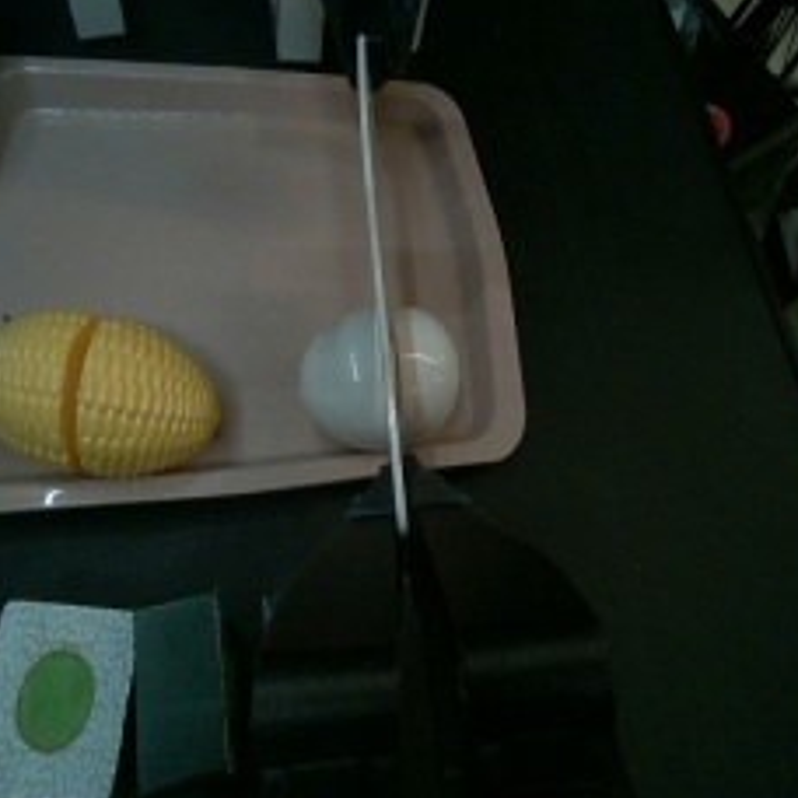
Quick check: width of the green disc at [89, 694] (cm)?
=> Close to 1.5 cm.
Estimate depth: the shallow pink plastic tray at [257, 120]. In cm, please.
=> The camera is 22.3 cm from the shallow pink plastic tray at [257, 120].
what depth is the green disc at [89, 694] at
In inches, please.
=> Depth: 4.8 in.
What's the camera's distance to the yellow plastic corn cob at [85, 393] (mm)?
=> Roughly 139 mm from the viewpoint.
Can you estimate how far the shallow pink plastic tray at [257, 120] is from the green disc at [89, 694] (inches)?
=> It's about 6.7 in.
